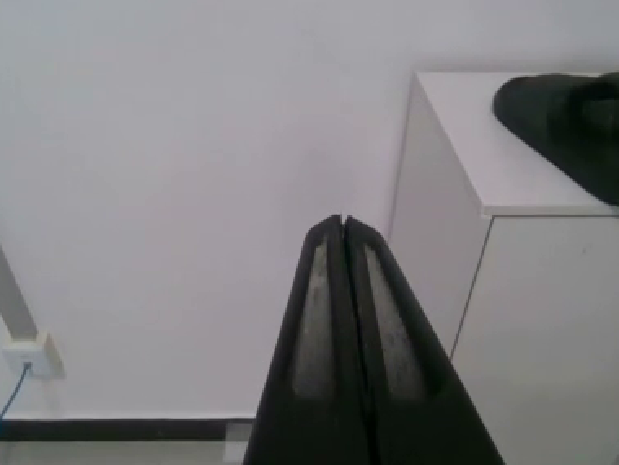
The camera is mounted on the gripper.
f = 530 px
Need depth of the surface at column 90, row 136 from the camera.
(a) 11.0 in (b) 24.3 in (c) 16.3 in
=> (b)
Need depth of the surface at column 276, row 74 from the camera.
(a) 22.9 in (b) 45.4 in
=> (a)
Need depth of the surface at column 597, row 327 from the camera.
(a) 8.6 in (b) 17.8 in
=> (b)
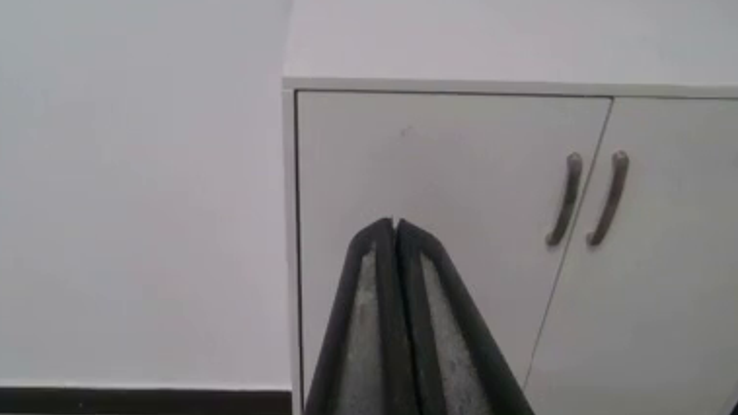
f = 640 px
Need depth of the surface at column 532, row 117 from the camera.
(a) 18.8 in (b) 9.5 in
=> (a)
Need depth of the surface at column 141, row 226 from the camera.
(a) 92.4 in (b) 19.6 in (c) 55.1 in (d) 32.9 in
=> (d)
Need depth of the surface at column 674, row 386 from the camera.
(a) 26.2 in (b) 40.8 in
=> (a)
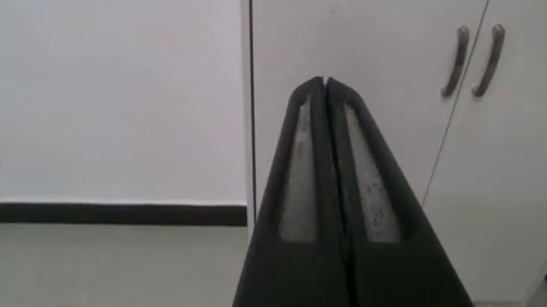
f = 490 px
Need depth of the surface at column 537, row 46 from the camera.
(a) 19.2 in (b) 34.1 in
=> (a)
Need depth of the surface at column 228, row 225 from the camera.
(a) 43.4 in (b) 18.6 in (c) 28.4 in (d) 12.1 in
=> (a)
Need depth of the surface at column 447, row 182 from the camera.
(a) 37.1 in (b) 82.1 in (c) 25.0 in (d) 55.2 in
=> (c)
